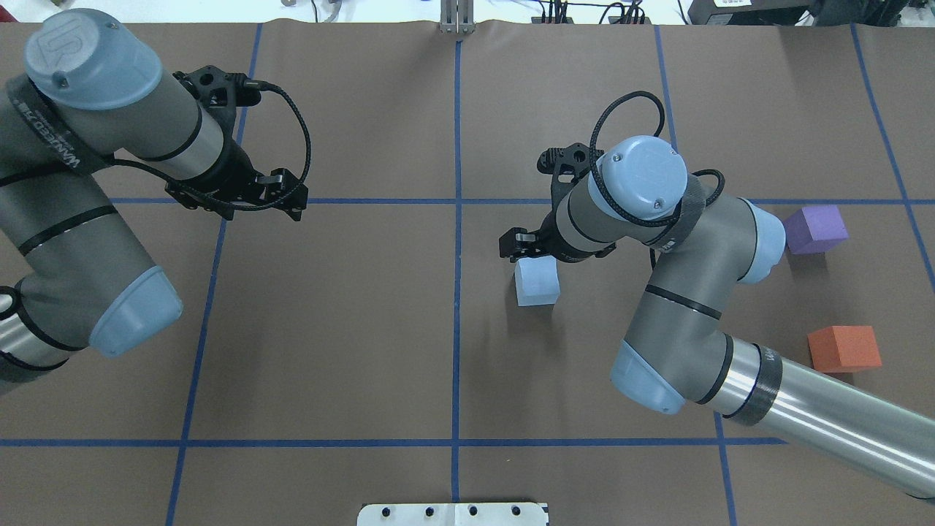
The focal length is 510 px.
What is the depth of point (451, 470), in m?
0.742
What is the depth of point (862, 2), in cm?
114.6
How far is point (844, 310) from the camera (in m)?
0.831
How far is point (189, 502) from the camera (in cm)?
72.7
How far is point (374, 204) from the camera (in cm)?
89.3
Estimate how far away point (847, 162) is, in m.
0.934
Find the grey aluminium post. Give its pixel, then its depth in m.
(456, 17), 0.991 m
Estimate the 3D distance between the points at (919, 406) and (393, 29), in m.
1.120
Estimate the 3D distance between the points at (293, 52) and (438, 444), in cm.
78.8
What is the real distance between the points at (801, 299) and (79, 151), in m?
0.975
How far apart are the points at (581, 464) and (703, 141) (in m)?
0.618
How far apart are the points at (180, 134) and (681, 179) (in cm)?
44.1
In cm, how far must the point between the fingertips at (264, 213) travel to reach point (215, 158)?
18.3
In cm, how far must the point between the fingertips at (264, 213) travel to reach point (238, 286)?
21.9
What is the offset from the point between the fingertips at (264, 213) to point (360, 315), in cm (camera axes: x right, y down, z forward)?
9.5, 15.0, 14.9
